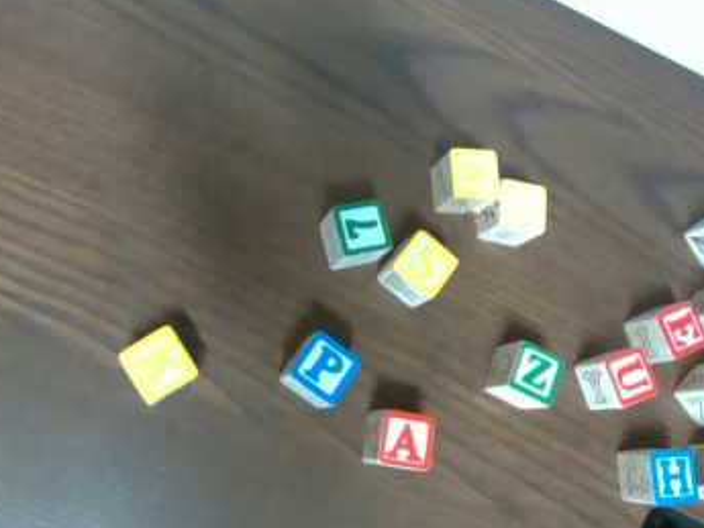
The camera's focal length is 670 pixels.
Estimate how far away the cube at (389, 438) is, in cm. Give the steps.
True size ~ 3.6 cm
Edge pixels: (366, 435), (433, 444)
Size in the image = sqrt((433 - 366)**2 + (444 - 435)**2) = 68 px
Distance = focal length * true size / size in the image = 670 * 3.6 / 68 = 35.5 cm
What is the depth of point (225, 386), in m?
0.369
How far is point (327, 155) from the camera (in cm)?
40.7
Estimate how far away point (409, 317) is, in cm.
40.0
